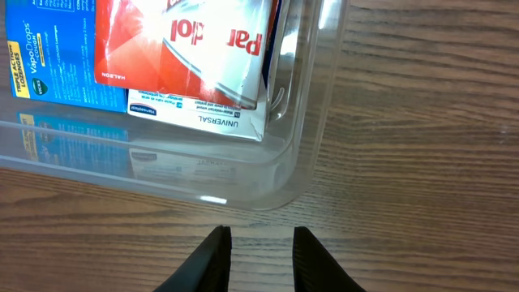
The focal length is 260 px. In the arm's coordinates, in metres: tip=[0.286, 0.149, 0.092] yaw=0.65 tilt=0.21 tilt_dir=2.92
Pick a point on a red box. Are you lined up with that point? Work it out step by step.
Red box: pixel (182, 49)
Spot straight below the gripper: (276, 155)
Error right in the image ≈ -0.048 m
Error up in the image ≈ 0.071 m
Image right, in the arm's axes = (cos(yaw), sin(yaw)) = (cos(0.65), sin(0.65)) = (0.796, 0.605)
Image up, in the arm's axes = (-sin(yaw), cos(yaw)) = (-0.605, 0.796)
Move = error right × image right + error up × image up = -0.048 × (0.796, 0.605) + 0.071 × (-0.605, 0.796) = (-0.081, 0.027) m
New position = tip + move = (0.286, 0.149) + (-0.081, 0.027) = (0.205, 0.176) m
Length of the move = √((-0.081)² + 0.027²) = 0.085 m
Lined up (within 0.02 m)? 0.085 ≥ 0.02, so no
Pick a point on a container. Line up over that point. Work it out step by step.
Container: pixel (312, 154)
Spot straight below the gripper: (276, 155)
Error right in the image ≈ 0.025 m
Error up in the image ≈ 0.002 m
Image right, in the arm's axes = (cos(yaw), sin(yaw)) = (cos(0.65), sin(0.65)) = (0.796, 0.605)
Image up, in the arm's axes = (-sin(yaw), cos(yaw)) = (-0.605, 0.796)
Move = error right × image right + error up × image up = 0.025 × (0.796, 0.605) + 0.002 × (-0.605, 0.796) = (0.019, 0.017) m
New position = tip + move = (0.286, 0.149) + (0.019, 0.017) = (0.305, 0.166) m
Length of the move = √(0.019² + 0.017²) = 0.025 m
Lined up before the move (within 0.02 m)? 0.025 ≥ 0.02, so no
